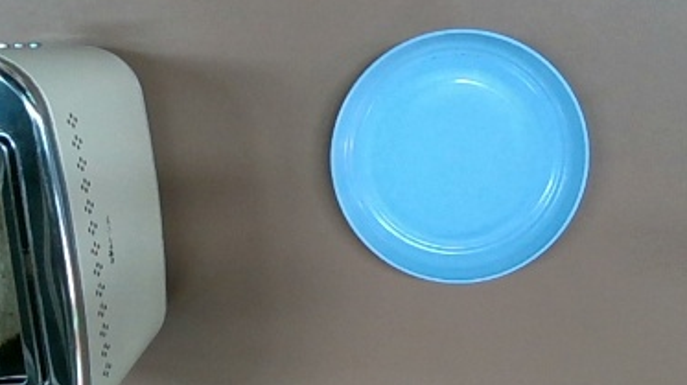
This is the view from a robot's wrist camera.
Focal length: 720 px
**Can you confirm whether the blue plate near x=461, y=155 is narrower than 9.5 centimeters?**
No

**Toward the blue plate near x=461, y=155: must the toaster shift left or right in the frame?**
Right

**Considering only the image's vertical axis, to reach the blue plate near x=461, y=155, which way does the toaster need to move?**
Up

